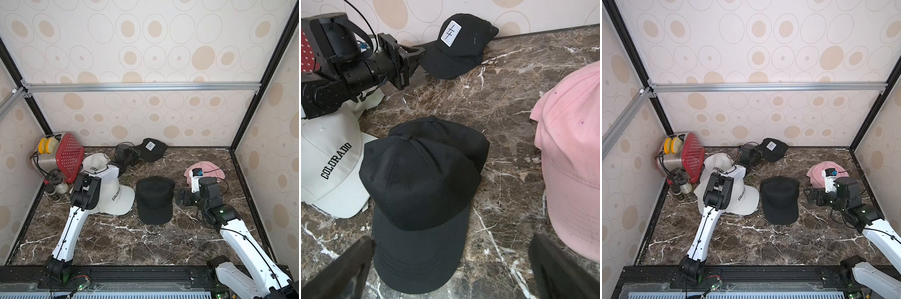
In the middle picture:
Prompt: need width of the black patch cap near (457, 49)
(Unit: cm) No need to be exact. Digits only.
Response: 13

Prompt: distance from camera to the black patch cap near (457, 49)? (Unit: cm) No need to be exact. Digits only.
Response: 40

